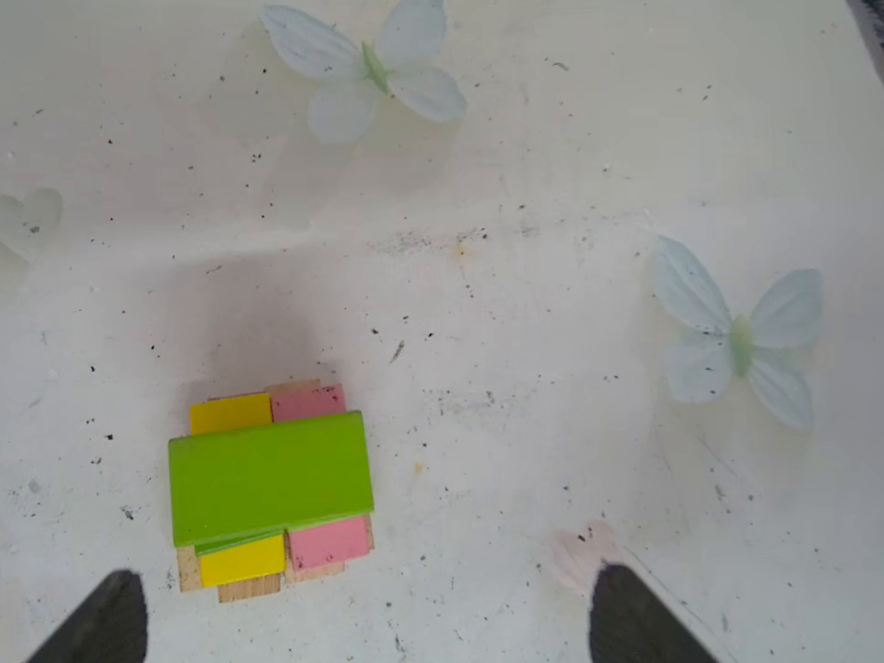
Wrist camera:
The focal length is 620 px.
Along the gripper's pointing direction, would the yellow block at (270, 561) lie beyond a 200 millimeters advance? Return a boolean.
Answer:
False
In which lateral direction, left or right, does the yellow block at (270, 561) sit relative to the gripper?
Answer:
left
